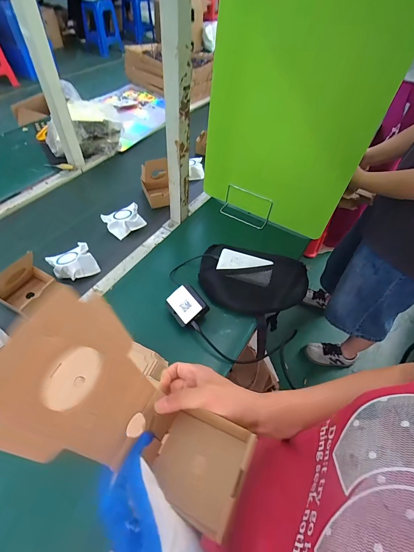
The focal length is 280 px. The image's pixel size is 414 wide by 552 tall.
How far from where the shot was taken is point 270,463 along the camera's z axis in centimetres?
33.3

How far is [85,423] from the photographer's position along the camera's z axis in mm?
256

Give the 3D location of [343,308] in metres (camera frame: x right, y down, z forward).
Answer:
(0.545, 0.130, 1.120)

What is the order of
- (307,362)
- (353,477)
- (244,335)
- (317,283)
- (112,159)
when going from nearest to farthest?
(353,477)
(244,335)
(112,159)
(307,362)
(317,283)

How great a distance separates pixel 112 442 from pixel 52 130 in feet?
3.597

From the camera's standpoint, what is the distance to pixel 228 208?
0.891m

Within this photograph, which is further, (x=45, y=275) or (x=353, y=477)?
(x=45, y=275)

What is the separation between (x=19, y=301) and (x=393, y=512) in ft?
2.478

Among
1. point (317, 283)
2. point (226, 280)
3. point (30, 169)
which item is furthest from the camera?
point (317, 283)

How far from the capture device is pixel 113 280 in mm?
712

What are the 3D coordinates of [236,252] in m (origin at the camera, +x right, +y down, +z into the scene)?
(0.076, -0.062, 0.734)

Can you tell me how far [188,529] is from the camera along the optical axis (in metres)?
0.260

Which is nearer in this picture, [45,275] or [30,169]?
[45,275]

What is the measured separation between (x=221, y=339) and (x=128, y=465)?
342 mm

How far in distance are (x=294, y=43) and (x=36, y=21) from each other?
2.740 ft

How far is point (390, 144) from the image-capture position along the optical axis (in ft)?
2.908

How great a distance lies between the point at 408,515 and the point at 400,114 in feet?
4.969

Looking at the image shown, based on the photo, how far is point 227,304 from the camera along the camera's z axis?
0.671 meters

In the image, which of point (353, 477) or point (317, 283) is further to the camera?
point (317, 283)

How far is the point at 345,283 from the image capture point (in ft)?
3.481

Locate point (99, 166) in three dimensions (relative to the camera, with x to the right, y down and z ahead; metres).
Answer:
(-0.412, -0.421, 1.078)

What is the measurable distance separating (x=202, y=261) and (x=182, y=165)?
0.821ft

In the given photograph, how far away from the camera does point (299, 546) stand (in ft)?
0.707
